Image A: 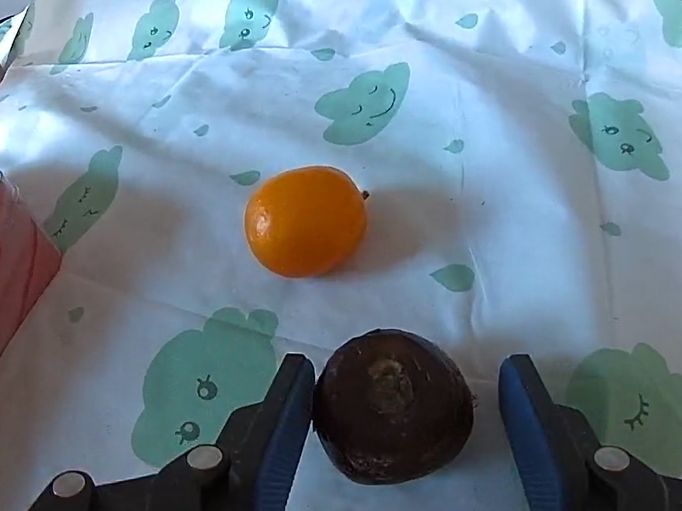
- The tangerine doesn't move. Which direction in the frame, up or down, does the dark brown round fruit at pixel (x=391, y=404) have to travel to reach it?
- Up
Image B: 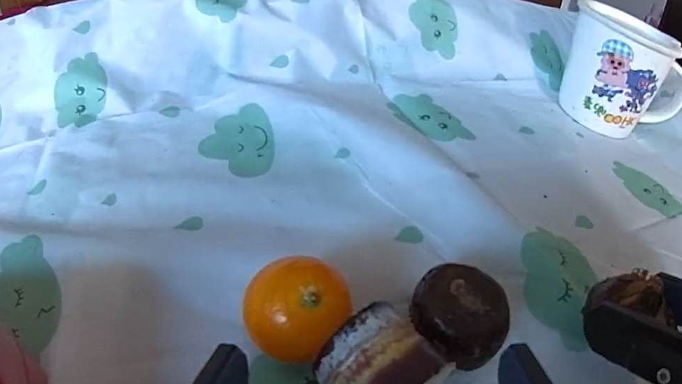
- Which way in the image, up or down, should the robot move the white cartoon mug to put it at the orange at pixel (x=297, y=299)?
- Down
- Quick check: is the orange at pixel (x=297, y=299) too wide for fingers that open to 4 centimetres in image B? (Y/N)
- N
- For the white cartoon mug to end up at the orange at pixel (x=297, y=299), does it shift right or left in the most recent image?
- Left
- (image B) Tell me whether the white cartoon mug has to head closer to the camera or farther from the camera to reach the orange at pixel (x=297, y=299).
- Closer
